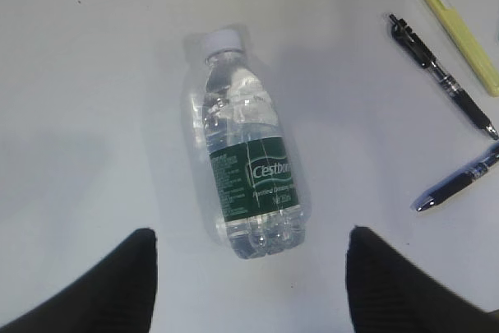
> What's the distance from my viewpoint to the bottle seen at x=245, y=151 in cm?
29.0 cm from the camera.
> What lateral offset do the fingertips have to make up to be aligned with the bottle seen at x=245, y=151 in cm?
Roughly 0.3 cm to the left for the bottle seen at x=245, y=151.
